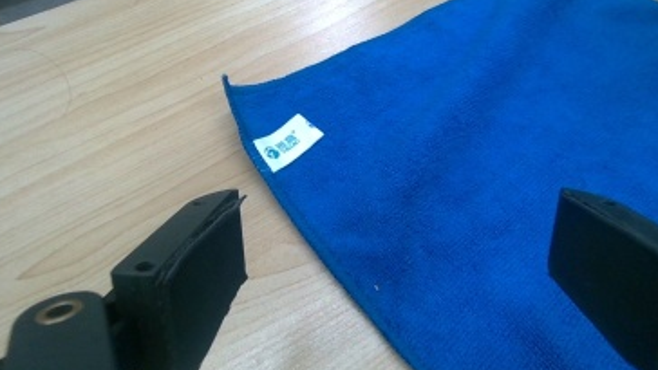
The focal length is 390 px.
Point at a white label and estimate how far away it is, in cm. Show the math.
Pixel: (286, 145)
Endpoints: (262, 158), (313, 126)
Apparent span = sqrt((313 - 262)^2 + (158 - 126)^2) = 60 px
Physical span: about 3.3 cm
Distance from the camera = focal length * physical span / apparent span = 390 * 3.3 / 60 = 21.4 cm
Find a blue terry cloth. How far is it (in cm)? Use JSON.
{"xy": [550, 85], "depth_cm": 23.3}
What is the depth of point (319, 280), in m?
0.17
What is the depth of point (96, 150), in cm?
20.4
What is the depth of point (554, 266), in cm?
9.7
